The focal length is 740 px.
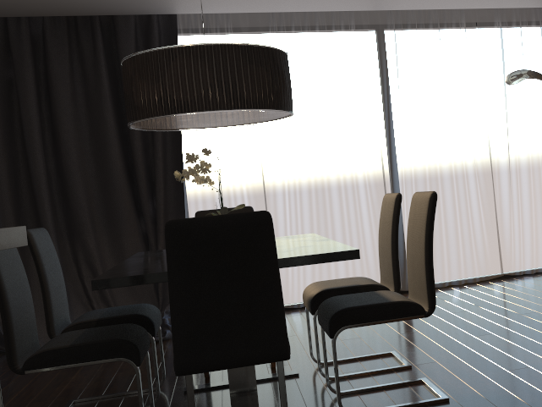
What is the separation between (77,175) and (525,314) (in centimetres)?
358

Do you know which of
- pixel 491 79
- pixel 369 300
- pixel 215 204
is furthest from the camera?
pixel 491 79

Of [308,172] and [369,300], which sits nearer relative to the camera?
[369,300]

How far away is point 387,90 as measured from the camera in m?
6.80

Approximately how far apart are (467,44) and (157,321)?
4.24m

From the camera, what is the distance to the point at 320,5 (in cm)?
598

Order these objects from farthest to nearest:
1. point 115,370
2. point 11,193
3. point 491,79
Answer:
point 491,79 → point 11,193 → point 115,370

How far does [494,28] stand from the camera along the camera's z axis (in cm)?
695

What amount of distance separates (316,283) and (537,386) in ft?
4.68

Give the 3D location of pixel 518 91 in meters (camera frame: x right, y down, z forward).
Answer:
(2.40, -1.09, 6.97)

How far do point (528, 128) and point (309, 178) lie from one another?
2227 mm

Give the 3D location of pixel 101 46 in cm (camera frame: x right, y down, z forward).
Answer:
(-130, -123, 615)

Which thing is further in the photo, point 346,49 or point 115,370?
point 346,49

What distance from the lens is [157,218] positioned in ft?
20.5

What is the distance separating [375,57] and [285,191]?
1487 millimetres

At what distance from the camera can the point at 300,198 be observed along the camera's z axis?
666 centimetres

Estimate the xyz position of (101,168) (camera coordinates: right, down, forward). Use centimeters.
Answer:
(-131, -28, 621)

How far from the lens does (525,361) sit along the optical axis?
150 inches

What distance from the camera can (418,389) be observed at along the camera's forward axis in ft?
11.8

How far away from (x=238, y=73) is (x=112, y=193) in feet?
9.88

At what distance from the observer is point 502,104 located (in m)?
6.90

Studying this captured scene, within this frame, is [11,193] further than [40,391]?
Yes

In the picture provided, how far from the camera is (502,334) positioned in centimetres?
454
